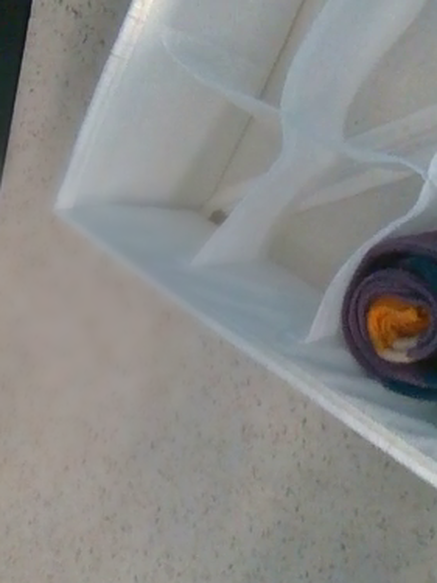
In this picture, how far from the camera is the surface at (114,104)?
10.1 in
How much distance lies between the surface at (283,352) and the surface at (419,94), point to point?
5.8 in
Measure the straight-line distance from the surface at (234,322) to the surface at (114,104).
4.0 in
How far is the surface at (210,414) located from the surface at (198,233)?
4.5 in
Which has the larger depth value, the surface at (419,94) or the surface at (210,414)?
the surface at (210,414)
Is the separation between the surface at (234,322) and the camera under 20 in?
yes
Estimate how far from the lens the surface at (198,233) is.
12.6 in
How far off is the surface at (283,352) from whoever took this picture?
9.3 in
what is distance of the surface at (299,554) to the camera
13.7 in
